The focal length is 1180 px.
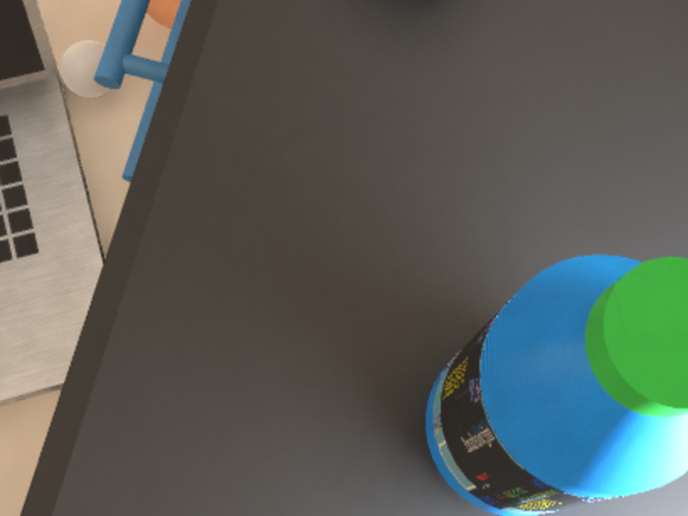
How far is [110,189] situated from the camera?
88.6 cm

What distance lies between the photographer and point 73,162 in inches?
34.49

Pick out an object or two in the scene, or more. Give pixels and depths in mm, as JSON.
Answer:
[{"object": "bottle", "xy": [591, 384], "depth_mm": 245}, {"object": "ball", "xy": [83, 68], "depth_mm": 865}]

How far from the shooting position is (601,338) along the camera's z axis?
231 millimetres

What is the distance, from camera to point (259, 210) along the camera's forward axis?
382mm

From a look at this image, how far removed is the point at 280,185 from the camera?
38.5cm
